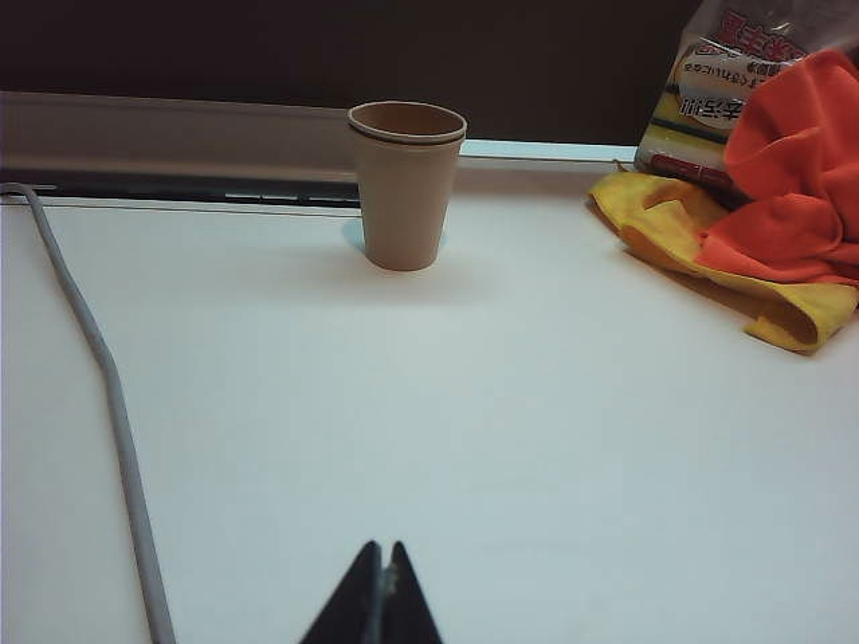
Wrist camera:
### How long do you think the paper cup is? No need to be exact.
115 millimetres.

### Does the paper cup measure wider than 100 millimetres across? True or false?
False.

